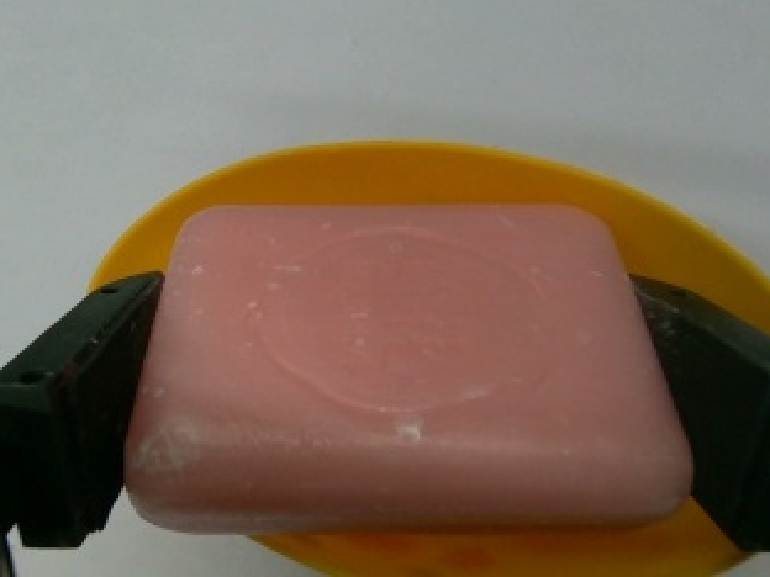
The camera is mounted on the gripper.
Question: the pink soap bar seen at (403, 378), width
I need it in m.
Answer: 0.046m

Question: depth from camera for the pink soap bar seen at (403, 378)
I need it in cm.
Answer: 7.1cm

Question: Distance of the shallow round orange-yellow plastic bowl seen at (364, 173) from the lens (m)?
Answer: 0.109m

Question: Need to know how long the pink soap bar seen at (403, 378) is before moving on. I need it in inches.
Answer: 2.8in

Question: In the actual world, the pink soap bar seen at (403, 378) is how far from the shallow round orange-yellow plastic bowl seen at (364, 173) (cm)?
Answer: 5.1cm

